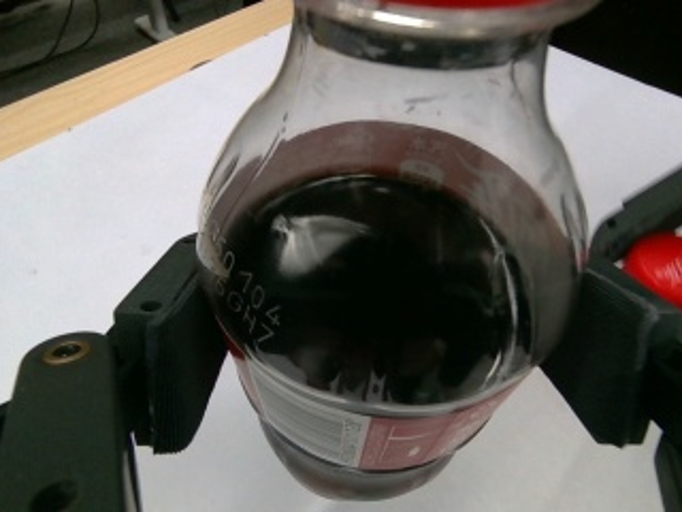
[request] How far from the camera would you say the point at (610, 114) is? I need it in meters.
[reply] roughly 0.395 meters
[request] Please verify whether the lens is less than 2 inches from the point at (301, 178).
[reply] no
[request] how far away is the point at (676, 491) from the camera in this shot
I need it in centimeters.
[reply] roughly 6.8 centimeters
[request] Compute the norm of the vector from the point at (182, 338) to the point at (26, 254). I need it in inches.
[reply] roughly 10.0 inches
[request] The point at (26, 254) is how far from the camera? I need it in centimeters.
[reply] roughly 27.5 centimeters
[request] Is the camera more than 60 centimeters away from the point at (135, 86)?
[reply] no
